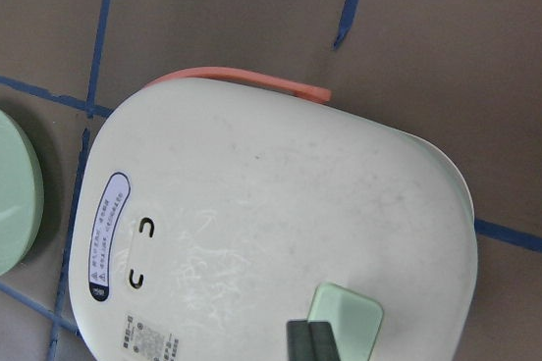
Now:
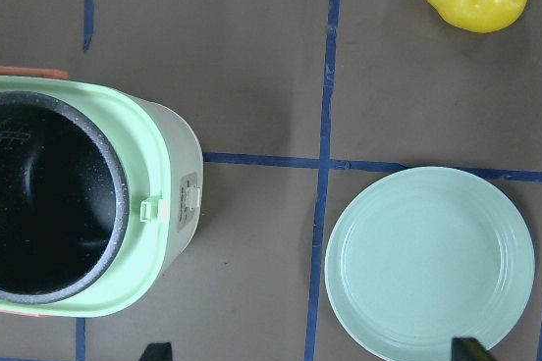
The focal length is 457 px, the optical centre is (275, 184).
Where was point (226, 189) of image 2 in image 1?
[488, 276]
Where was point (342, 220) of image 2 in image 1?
out of view
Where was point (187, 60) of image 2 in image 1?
[477, 80]
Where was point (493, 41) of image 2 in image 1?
out of view
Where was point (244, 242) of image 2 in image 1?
[496, 358]
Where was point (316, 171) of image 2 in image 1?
out of view
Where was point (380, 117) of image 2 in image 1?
out of view
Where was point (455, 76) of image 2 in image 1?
out of view
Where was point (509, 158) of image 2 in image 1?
out of view
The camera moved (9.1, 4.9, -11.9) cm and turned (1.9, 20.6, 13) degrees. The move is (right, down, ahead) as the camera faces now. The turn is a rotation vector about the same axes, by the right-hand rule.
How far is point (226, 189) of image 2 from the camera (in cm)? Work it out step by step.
In image 1: (488, 276)
Lens distortion: small
Without the rotation = (488, 276) rotated by (-1.9, -20.6, -13) degrees = (327, 254)
Shift in x = 327 - 226 = 101 px
Pixels from centre = 327 - 275 = 52 px
Depth = (focal length * move right - pixels from centre * move ahead) / shift = (457 * 9.1 - 52 * (-11.9)) / 101 = (4158.7 - (-618.8)) / 101 = 4777.5 / 101 = 47.3 cm
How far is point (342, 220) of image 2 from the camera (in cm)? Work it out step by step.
In image 1: out of view, so can't triangulate
Depth by eye: about 44.8 cm
